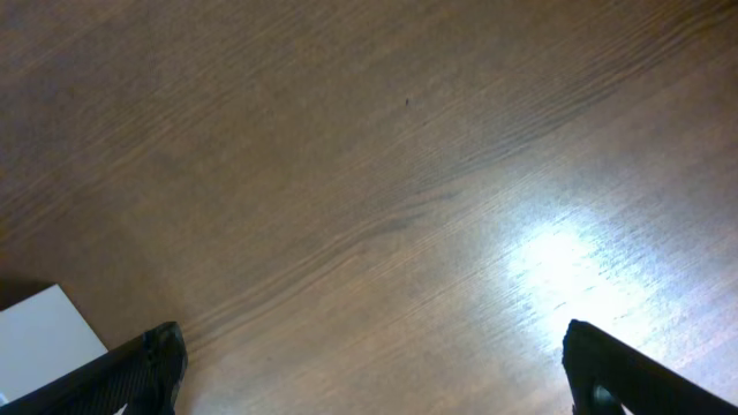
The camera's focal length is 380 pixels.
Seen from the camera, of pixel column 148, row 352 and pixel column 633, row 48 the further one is pixel column 633, row 48.
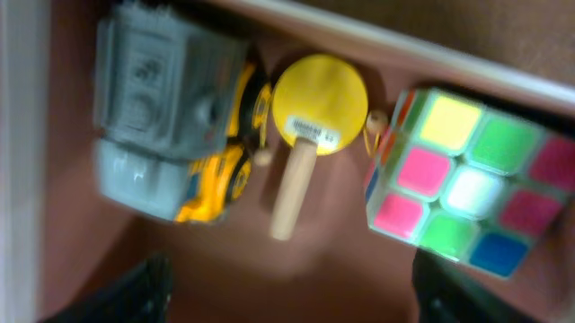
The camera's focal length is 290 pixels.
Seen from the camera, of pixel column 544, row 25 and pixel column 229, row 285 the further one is pixel column 229, row 285.
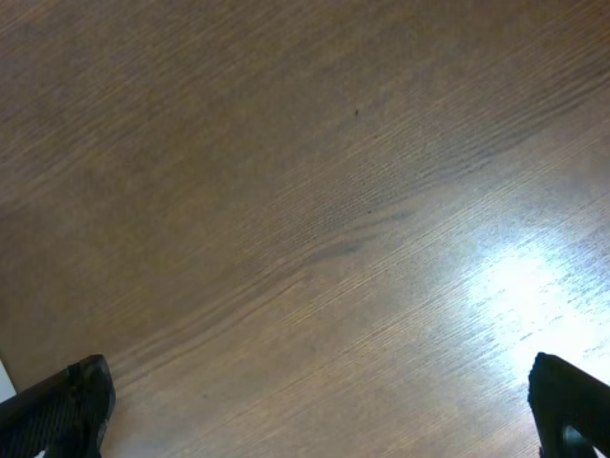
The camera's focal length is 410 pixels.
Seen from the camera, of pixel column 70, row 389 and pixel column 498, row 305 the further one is pixel column 498, row 305.
